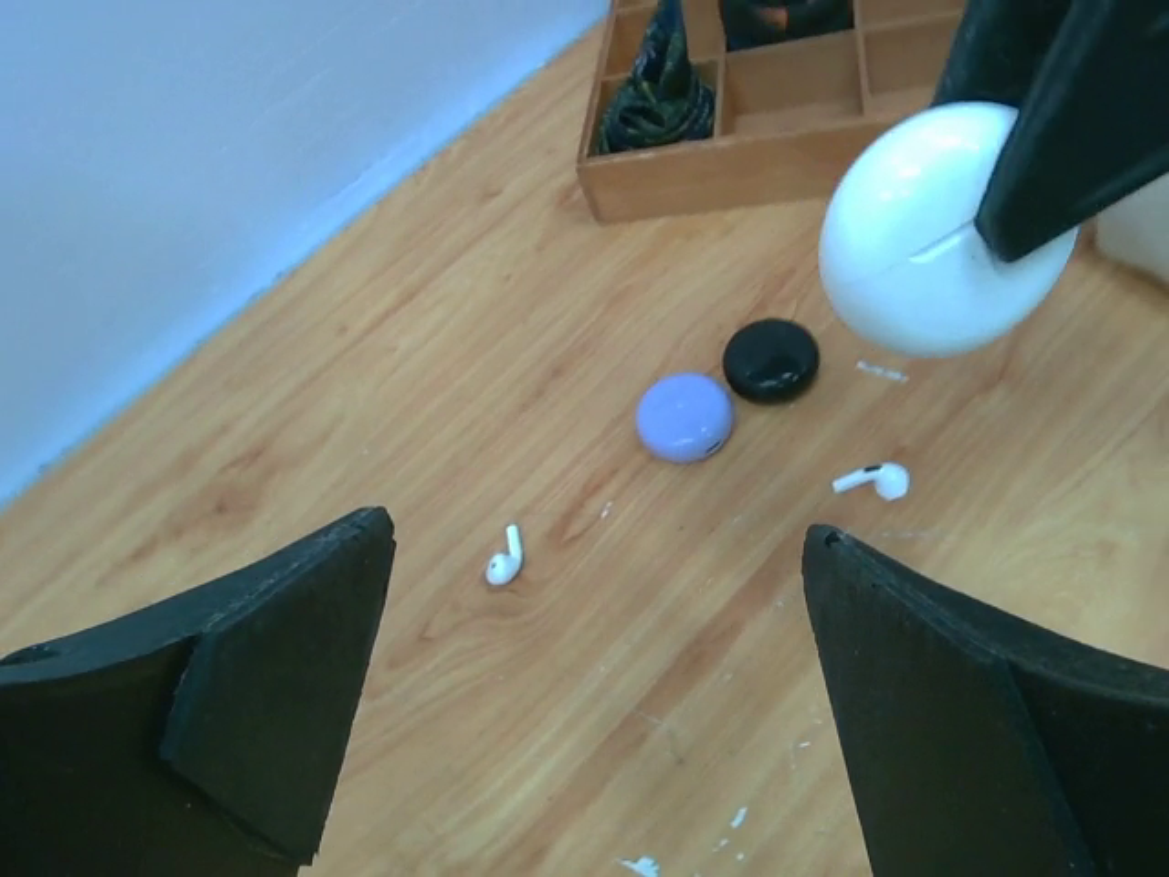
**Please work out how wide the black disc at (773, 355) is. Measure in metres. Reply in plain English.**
To grasp the black disc at (773, 355), the gripper must open about 0.05 m.

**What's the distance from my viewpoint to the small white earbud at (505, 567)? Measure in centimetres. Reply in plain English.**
The distance between the lens and the small white earbud at (505, 567) is 35 cm.

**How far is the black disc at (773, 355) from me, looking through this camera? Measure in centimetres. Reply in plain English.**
Along the camera's viewing axis, the black disc at (773, 355) is 36 cm out.

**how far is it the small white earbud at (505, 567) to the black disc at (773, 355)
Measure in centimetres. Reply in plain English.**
Measured point to point, the small white earbud at (505, 567) and the black disc at (773, 355) are 17 cm apart.

